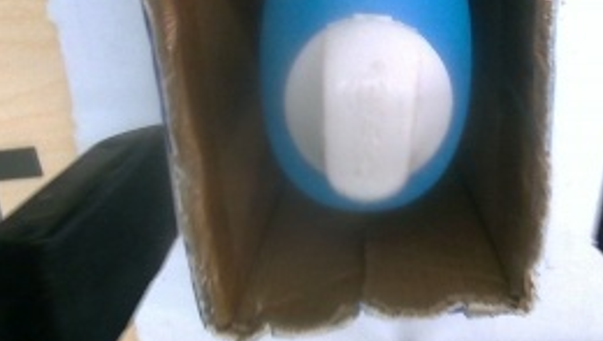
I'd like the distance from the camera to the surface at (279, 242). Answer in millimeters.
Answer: 199 mm
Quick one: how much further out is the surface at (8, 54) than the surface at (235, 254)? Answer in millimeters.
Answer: 157 mm
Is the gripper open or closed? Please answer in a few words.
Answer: It cannot be determined.
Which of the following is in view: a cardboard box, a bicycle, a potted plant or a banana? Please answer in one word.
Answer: Box
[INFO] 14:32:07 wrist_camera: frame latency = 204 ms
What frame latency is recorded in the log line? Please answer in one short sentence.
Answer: The recorded frame latency is 204 ms.
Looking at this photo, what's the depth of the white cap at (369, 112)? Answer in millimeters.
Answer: 89 mm
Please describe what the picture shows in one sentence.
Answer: The picture shows a rounded blue object with a white, round part on its end, inside an open brown cardboard box with rough edges, with a black object at the left.
